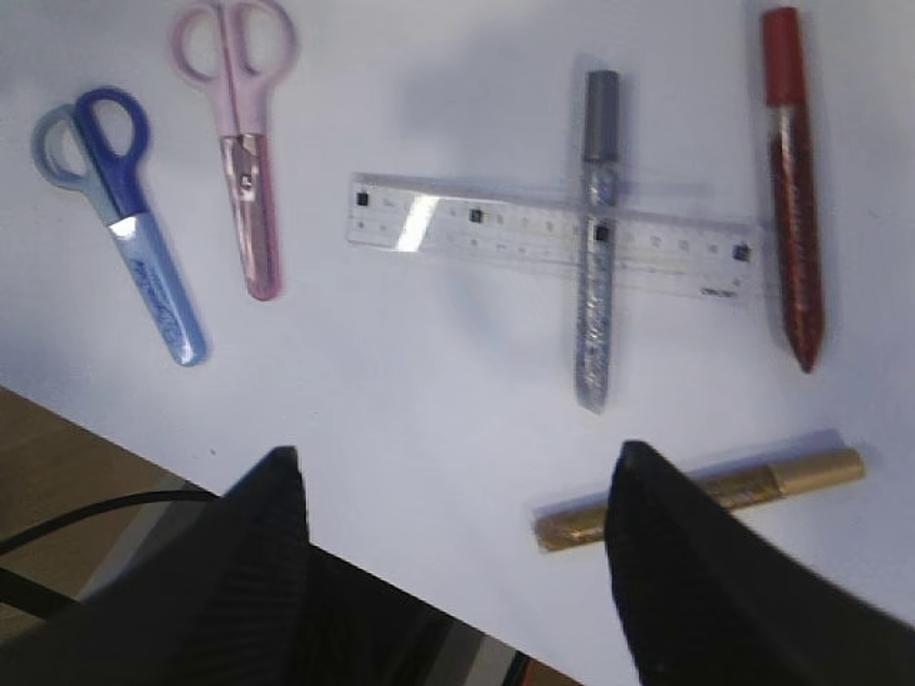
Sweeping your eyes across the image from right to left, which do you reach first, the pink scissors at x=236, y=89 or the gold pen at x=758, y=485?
The gold pen
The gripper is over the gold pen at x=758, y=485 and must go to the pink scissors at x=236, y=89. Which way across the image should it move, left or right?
Left
